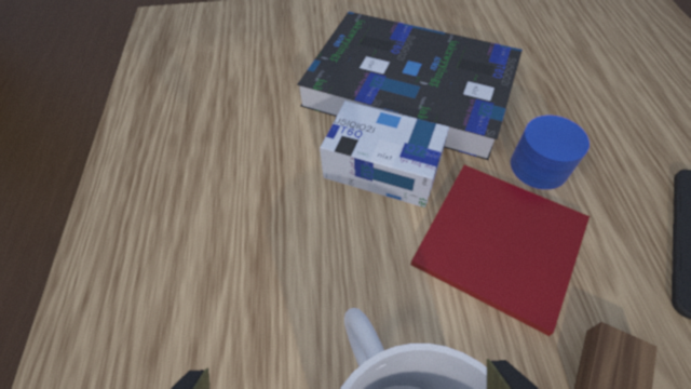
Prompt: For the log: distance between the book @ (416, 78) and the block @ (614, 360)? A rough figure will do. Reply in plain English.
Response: About 282 millimetres.

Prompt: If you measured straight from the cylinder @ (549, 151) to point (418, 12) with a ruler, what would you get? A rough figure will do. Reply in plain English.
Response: That's roughly 277 millimetres.

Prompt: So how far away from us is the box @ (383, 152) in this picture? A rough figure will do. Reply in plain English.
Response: Looks like 333 millimetres.

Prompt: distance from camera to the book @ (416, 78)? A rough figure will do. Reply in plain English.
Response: Depth: 403 millimetres.

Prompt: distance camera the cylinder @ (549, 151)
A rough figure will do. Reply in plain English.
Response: The depth is 333 millimetres.

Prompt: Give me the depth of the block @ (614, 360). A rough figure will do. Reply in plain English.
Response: It's 260 millimetres away.

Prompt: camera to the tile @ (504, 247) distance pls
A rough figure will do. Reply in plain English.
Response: Estimated at 321 millimetres.

